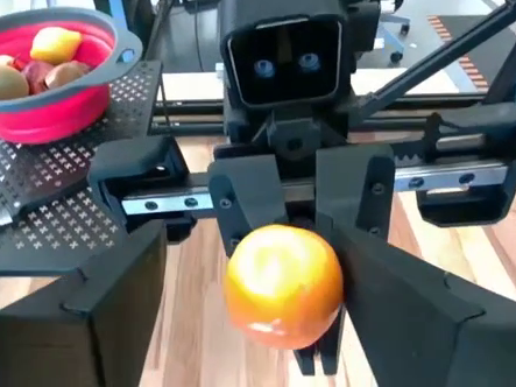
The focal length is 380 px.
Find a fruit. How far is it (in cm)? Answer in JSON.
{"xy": [285, 285], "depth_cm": 8.9}
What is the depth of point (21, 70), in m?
0.409
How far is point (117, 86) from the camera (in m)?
0.483
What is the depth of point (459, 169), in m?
0.161
